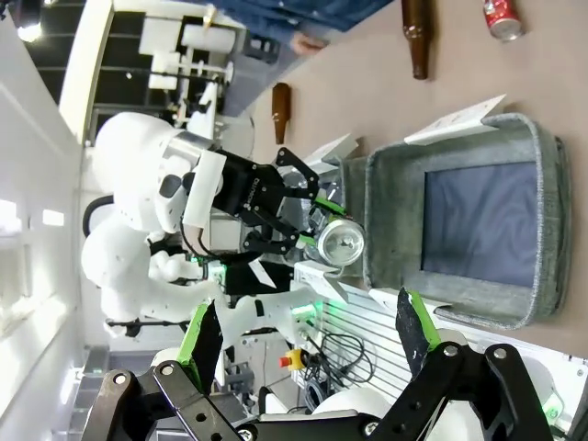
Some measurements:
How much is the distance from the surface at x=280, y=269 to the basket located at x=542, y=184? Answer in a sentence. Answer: I'd say 0.806 meters.
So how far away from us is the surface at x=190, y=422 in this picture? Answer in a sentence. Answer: I'd estimate 0.084 meters.
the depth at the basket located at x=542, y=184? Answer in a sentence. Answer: It's about 0.257 meters away.
